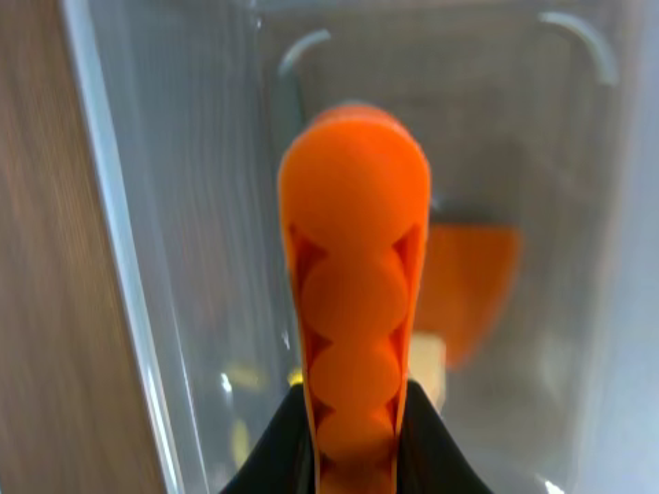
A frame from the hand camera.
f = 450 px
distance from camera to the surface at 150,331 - 0.285 m
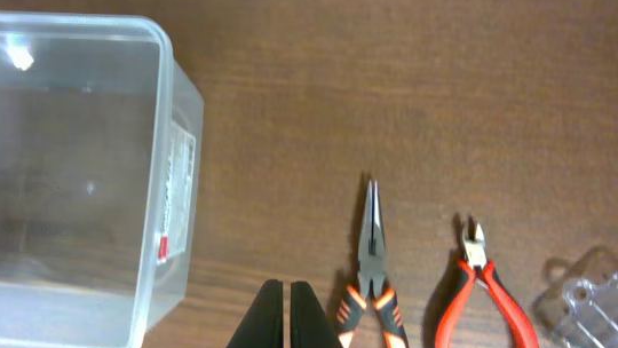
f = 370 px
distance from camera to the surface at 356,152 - 0.284 m
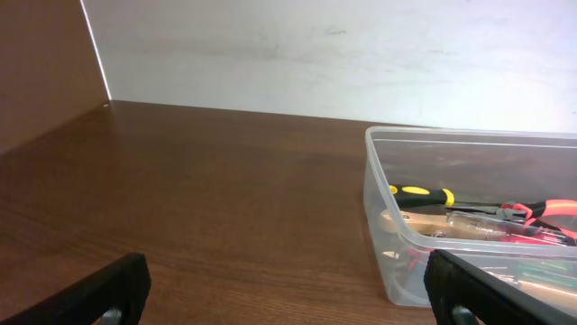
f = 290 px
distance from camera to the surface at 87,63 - 0.630 m
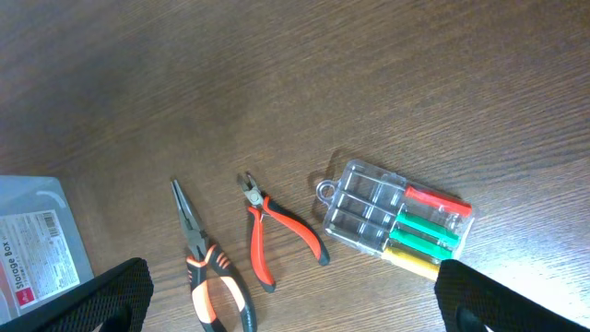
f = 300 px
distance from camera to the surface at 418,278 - 0.263 m
